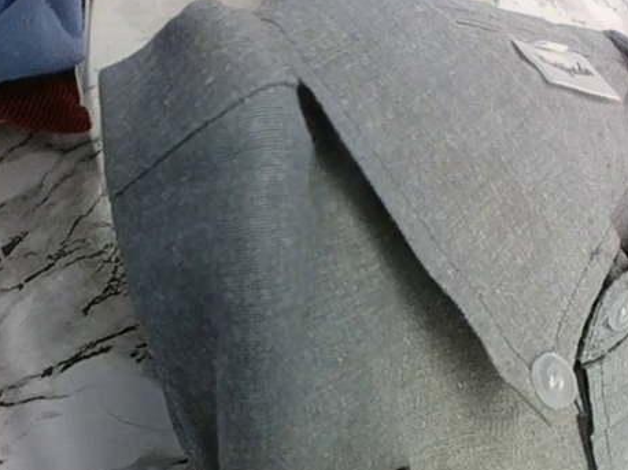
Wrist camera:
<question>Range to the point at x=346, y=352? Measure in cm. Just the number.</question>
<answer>9.2</answer>
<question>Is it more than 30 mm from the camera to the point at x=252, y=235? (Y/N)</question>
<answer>Y</answer>
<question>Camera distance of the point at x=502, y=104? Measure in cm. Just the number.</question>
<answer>10.7</answer>
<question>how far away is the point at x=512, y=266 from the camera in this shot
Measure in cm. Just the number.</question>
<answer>9.9</answer>
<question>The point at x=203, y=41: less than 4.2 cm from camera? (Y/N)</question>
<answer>N</answer>
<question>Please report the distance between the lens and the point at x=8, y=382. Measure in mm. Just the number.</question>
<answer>81</answer>
